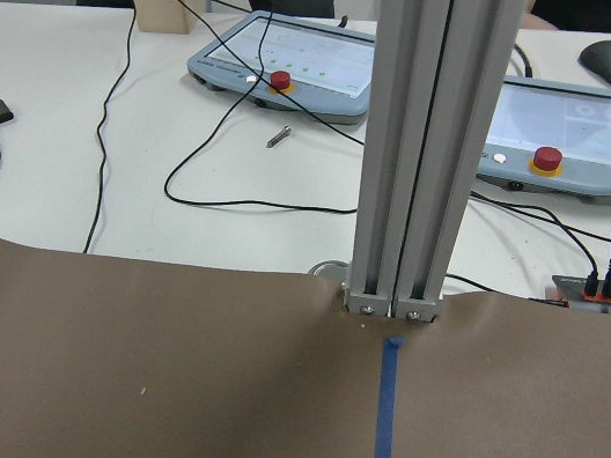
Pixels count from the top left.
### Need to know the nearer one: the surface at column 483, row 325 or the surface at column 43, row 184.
the surface at column 483, row 325

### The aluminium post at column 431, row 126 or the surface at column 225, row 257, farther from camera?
the surface at column 225, row 257

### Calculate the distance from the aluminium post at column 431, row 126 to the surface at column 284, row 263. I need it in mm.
325 mm

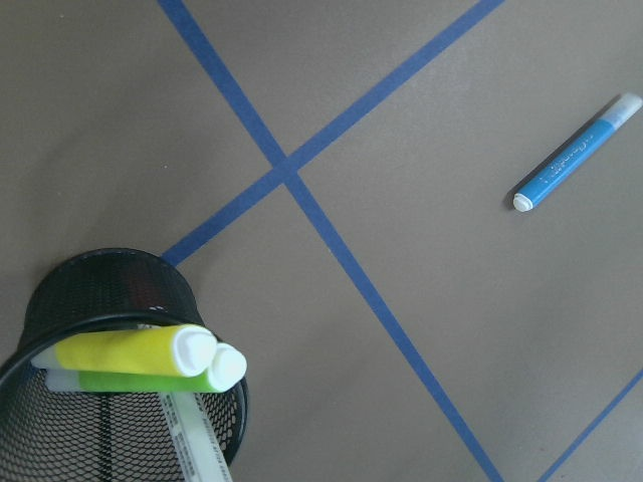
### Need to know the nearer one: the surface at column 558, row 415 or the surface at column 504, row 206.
the surface at column 504, row 206

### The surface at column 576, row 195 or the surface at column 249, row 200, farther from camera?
the surface at column 576, row 195

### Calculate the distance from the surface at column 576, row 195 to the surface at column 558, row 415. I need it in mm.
206 mm

